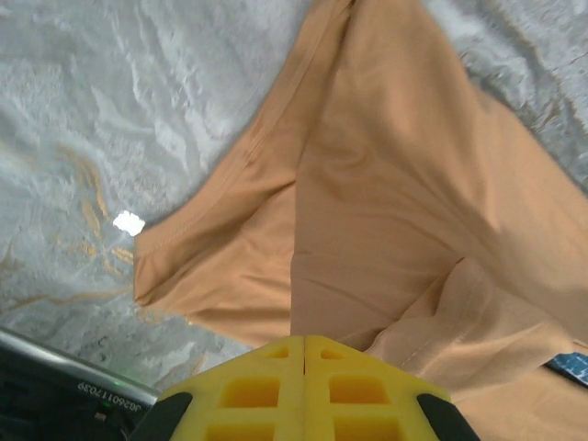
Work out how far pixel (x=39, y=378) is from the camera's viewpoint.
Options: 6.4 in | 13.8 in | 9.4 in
9.4 in
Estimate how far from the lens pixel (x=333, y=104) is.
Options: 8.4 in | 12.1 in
8.4 in
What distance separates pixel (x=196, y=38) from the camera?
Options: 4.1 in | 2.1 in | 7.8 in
7.8 in
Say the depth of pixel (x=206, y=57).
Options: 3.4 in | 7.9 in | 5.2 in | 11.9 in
7.9 in
